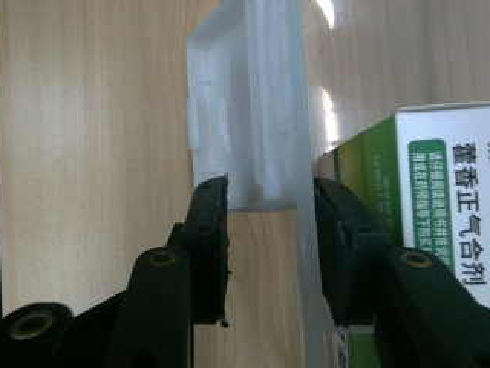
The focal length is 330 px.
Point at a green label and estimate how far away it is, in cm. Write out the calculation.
Location: (427, 152)
Opposite edges: (426, 139), (434, 253)
Span in pixels = √((434 - 426)² + (253 - 139)²) = 114 px
Real span ≈ 2.7 cm
Depth = focal length × real span / span in pixels = 330 × 2.7 / 114 = 7.8 cm
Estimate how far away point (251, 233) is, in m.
0.174
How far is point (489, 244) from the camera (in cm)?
7.9
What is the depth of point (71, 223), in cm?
17.9
